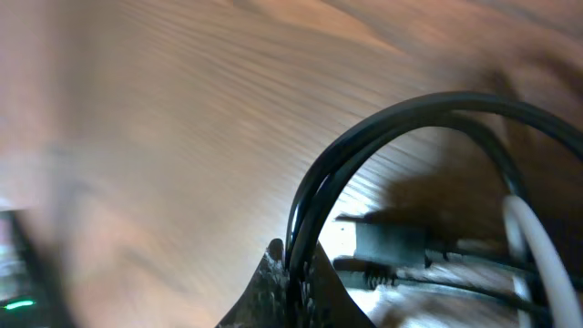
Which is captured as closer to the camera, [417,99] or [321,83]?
[417,99]

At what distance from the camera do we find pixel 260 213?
145 millimetres

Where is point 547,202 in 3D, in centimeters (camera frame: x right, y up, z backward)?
(7.4, -1.1, -8.3)

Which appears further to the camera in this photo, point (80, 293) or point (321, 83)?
point (80, 293)

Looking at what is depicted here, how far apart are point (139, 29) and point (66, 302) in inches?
11.85

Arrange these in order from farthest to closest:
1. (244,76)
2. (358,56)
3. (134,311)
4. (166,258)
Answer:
(134,311) > (166,258) > (244,76) > (358,56)

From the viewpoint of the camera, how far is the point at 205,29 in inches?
6.10

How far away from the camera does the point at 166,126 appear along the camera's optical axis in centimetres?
18.2

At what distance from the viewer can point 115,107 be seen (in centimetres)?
21.6

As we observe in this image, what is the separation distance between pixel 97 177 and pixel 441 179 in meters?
0.253

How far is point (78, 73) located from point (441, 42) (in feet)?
0.898

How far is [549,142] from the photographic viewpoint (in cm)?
8.2

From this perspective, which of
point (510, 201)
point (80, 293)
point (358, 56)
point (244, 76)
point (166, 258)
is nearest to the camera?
point (510, 201)

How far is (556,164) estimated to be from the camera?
8.1 cm

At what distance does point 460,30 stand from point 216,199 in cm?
13.2

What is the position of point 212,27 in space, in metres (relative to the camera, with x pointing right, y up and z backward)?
(-0.039, 0.070, -0.152)

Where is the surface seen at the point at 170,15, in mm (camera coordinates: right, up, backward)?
(-68, 86, -170)

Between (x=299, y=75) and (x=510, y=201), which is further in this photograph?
(x=299, y=75)

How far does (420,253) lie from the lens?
9.9 cm

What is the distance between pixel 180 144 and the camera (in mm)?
175

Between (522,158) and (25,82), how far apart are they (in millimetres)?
440

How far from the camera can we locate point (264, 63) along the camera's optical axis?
0.135 m

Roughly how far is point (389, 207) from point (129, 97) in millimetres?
185
